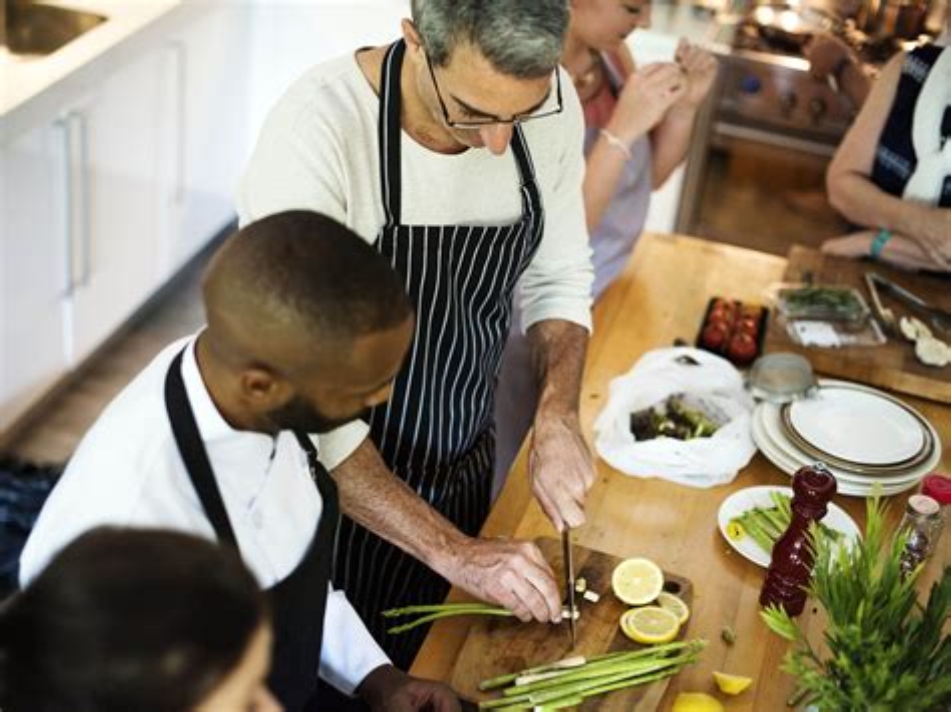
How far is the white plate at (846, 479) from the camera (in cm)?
200.7
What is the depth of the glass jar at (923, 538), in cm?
178.1
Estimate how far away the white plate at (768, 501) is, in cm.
191.5
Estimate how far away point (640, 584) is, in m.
1.741
